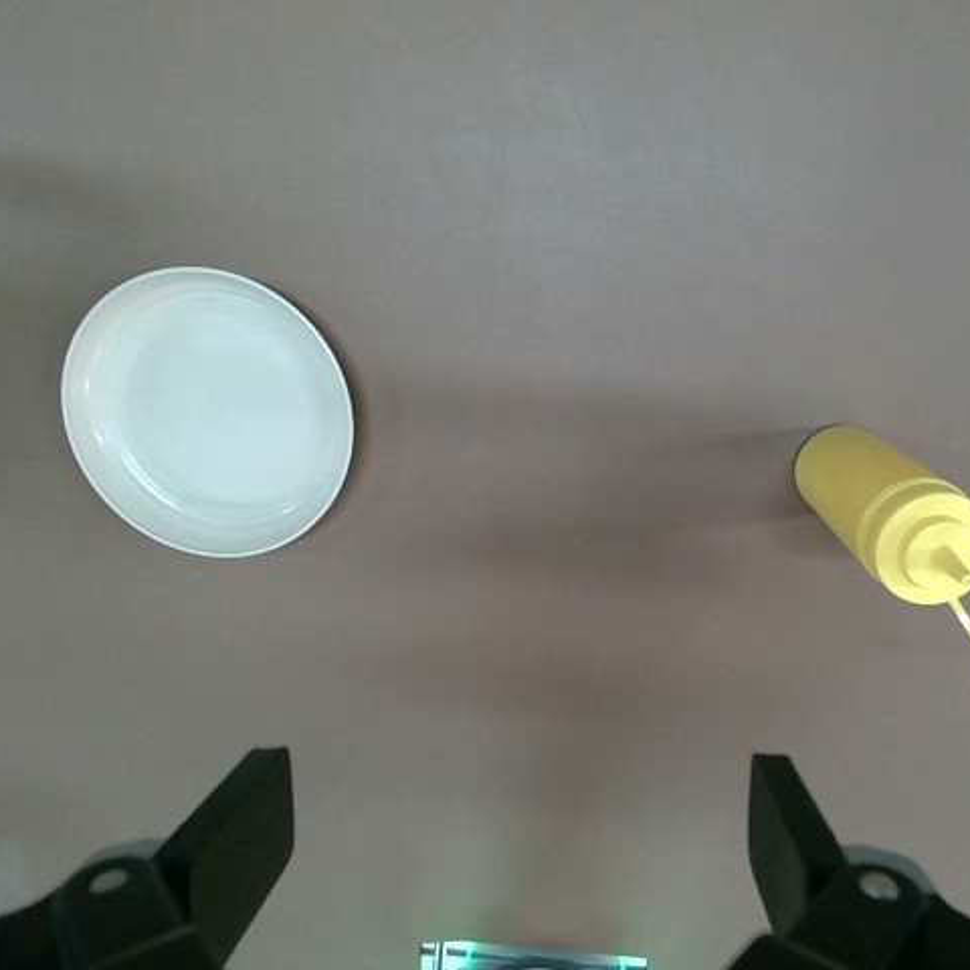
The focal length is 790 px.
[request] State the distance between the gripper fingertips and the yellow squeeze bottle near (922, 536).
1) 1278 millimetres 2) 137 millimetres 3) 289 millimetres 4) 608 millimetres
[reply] 3
